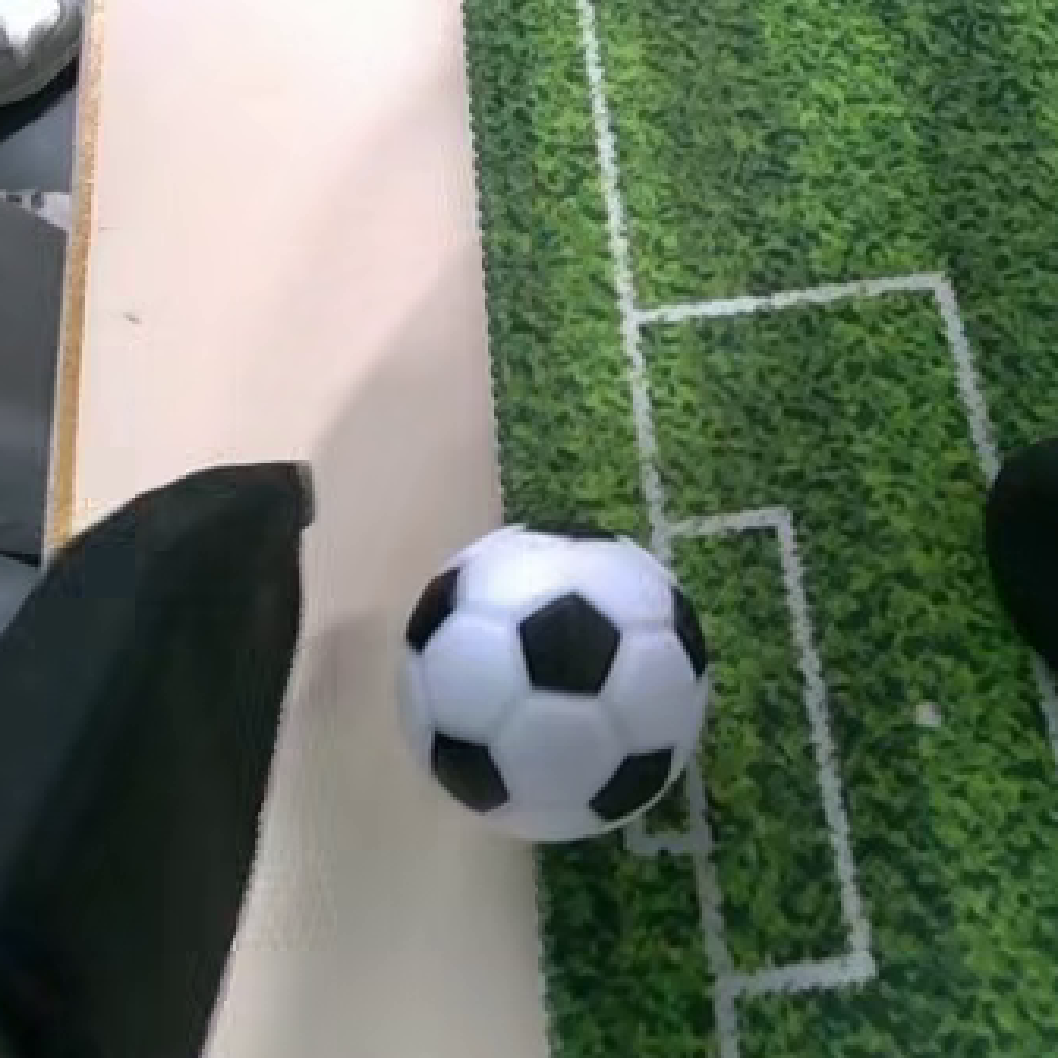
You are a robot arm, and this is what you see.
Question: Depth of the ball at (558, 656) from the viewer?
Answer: 86 millimetres.

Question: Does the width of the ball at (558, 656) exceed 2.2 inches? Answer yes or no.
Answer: No.

